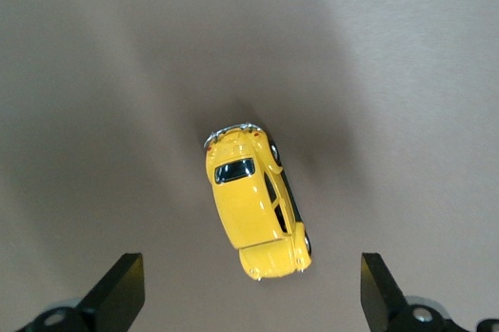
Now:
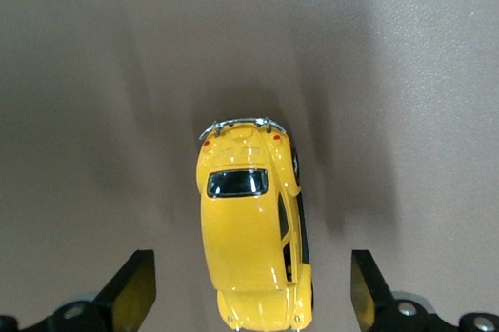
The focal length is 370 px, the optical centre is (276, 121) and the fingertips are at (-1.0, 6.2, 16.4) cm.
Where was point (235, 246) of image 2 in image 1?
[241, 214]
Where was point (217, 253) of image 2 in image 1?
[230, 222]
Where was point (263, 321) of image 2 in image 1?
[275, 268]
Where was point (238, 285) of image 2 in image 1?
[250, 242]
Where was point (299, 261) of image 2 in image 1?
[291, 219]
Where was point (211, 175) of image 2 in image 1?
[216, 169]
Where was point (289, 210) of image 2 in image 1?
[275, 183]
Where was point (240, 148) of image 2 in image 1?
[232, 147]
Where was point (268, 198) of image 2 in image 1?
[256, 177]
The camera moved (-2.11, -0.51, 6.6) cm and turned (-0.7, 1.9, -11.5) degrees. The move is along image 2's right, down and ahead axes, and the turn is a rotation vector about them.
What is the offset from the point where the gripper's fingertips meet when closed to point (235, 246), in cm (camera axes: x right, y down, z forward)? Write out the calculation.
Match in image 1: (241, 214)
Lens distortion: small
Without the rotation = (241, 214) rotated by (0.7, -1.9, 11.5) degrees = (211, 200)
Disparity in y = 200 - 246 = -46 px
Pixels from centre = 200 - 121 = 79 px
Depth = (focal length · move down - pixels from centre · move ahead) / disparity = (370 · (-0.51) - 79 · 6.6) / (-46) = (-188.7 - 521.4) / (-46) = -710.1 / (-46) = 15.4 cm
Right of the camera = (x - centre x) · depth / focal length = (235 - 276) · 15.4 / 370 = -1.7 cm
Down from the camera = (y - centre y) · depth / focal length = (246 - 121) · 15.4 / 370 = 5.2 cm
Offset = (right, down, depth) - fingertips = (-1.7, 5.2, 15.4) - (-1.0, 6.2, 16.4) = (-0.7, -1.0, -1.0) cm
If I closed now, would that point be between the fingertips? maybe
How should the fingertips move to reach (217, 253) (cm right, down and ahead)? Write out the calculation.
Match in image 1: (230, 222)
Lens distortion: small
Without the rotation = (230, 222) rotated by (0.7, -1.9, 11.5) degrees = (199, 205)
Disparity in y = 205 - 253 = -48 px
Pixels from centre = 205 - 121 = 84 px
Depth = (focal length · move down - pixels from centre · move ahead) / disparity = (370 · (-0.51) - 84 · 6.6) / (-48) = (-188.7 - 554.4) / (-48) = -743.1 / (-48) = 15.5 cm
Right of the camera = (x - centre x) · depth / focal length = (217 - 276) · 15.5 / 370 = -2.5 cm
Down from the camera = (y - centre y) · depth / focal length = (253 - 121) · 15.5 / 370 = 5.5 cm
Offset = (right, down, depth) - fingertips = (-2.5, 5.5, 15.5) - (-1.0, 6.2, 16.4) = (-1.5, -0.7, -0.9) cm
If I closed now, would that point be between the fingertips? yes
